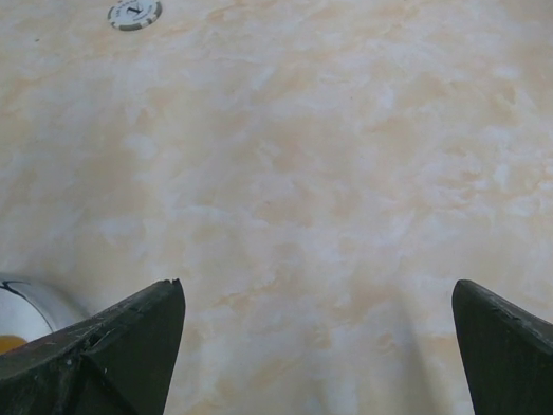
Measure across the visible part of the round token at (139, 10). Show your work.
Actual span ≈ 3.9 cm
Endpoints: (110, 22), (159, 3)
Span in the image = √((159 − 110)² + (22 − 3)²) = 53 px
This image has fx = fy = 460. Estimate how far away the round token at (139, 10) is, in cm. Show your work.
Distance = focal length × actual span / span in the image = 460 × 3.9 / 53 = 33.8 cm
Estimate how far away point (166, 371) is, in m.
0.131
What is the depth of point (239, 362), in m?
0.203
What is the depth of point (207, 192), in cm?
25.3
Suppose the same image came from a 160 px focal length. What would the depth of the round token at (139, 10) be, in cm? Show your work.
Distance = focal length × actual span / span in the image = 160 × 3.9 / 53 = 11.8 cm
